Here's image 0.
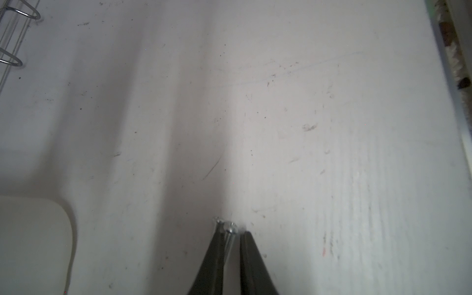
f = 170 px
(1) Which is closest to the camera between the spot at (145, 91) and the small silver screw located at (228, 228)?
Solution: the small silver screw located at (228, 228)
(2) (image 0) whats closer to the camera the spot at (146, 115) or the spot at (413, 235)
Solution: the spot at (413, 235)
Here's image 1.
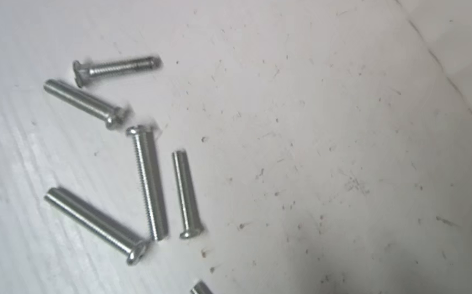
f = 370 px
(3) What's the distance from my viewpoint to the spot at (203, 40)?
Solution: 0.164 m
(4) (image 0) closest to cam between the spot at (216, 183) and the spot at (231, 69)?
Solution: the spot at (216, 183)
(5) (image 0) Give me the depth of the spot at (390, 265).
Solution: 0.082 m
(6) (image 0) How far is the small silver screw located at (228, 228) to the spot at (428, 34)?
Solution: 0.170 m
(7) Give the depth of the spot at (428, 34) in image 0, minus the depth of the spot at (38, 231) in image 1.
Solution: -0.055 m
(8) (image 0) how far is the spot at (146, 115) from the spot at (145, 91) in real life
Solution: 0.024 m
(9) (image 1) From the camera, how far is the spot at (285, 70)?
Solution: 0.162 m
